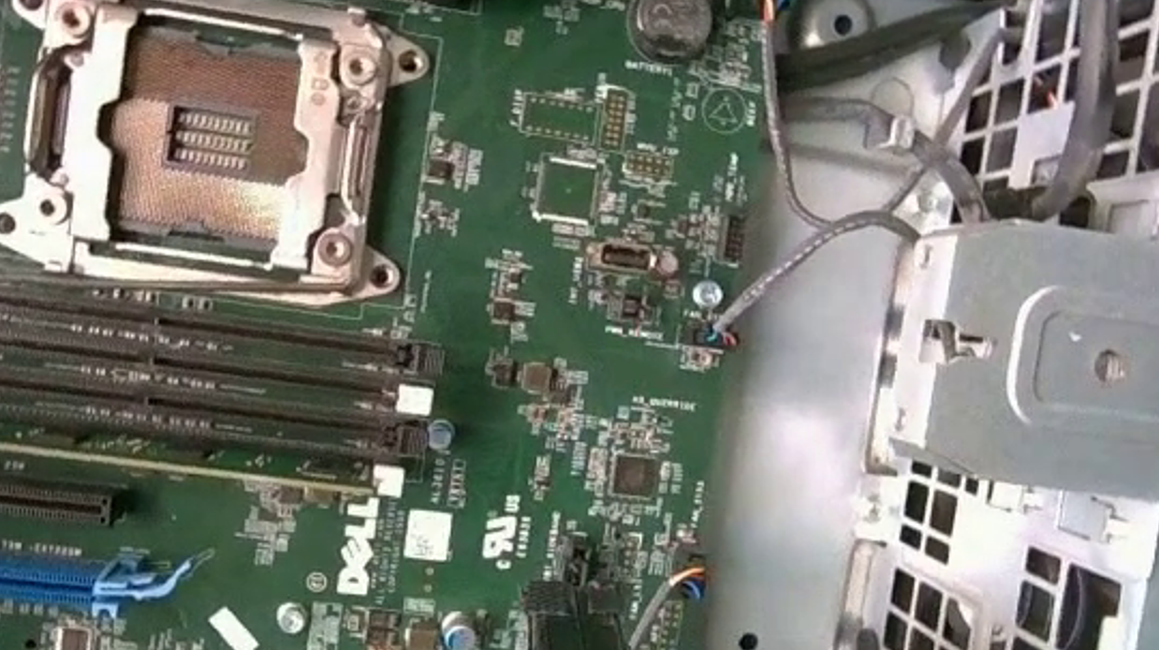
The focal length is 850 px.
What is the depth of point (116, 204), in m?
0.210
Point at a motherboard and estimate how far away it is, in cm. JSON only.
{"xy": [295, 260], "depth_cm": 21.4}
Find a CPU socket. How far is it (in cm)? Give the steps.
Pixel: (204, 121)
Edges: (28, 115), (375, 160)
Span in the image = √((375 - 28)² + (160 - 115)²) = 350 px
Physical span ≈ 8.4 cm
Distance from the camera = focal length × physical span / span in the image = 850 × 8.4 / 350 = 20.4 cm
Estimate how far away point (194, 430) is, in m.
0.215
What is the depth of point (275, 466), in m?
0.217
